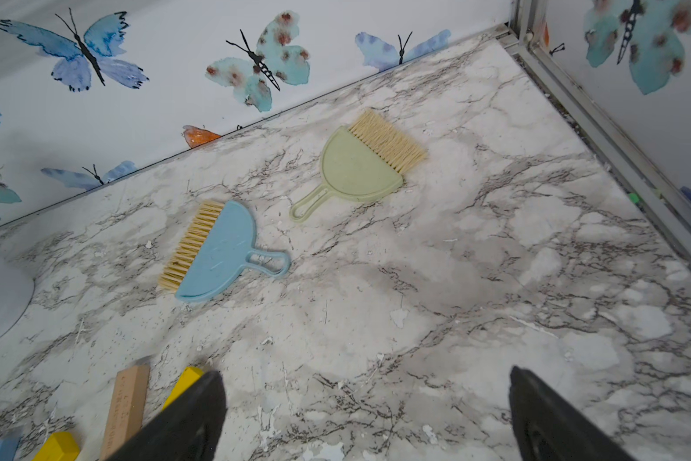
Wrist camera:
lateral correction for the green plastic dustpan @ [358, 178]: 0.3 cm to the left
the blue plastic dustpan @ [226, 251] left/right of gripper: left
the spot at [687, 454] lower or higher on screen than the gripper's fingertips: lower
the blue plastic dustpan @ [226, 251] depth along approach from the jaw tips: 22.5 cm
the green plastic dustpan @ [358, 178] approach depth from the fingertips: 25.7 cm
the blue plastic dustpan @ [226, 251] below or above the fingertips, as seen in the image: above
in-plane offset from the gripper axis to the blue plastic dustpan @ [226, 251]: 15.4 cm to the left, 9.2 cm down
